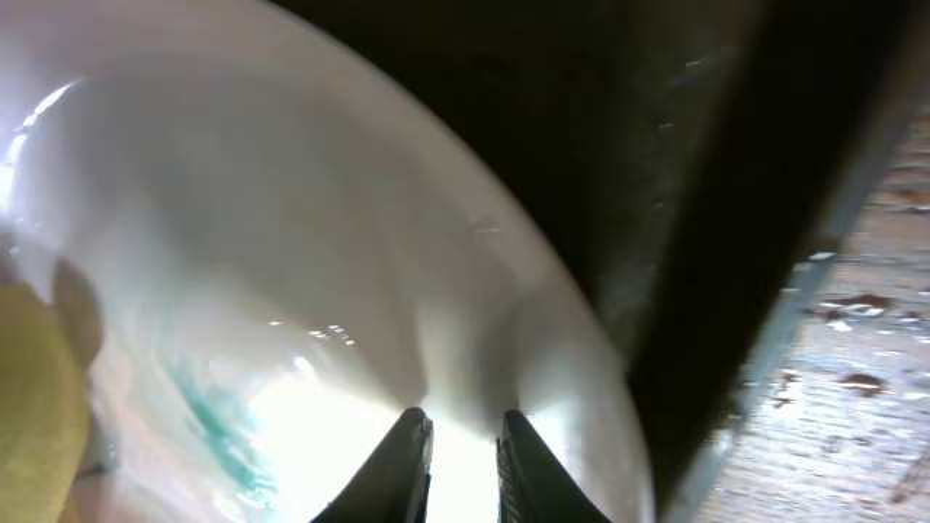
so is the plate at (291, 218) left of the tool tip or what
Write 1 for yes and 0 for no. 1
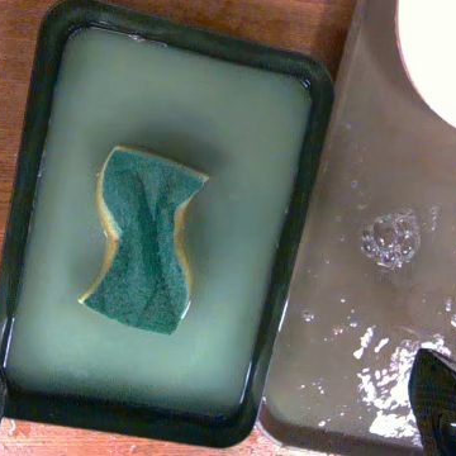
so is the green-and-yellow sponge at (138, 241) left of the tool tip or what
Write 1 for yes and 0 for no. 1
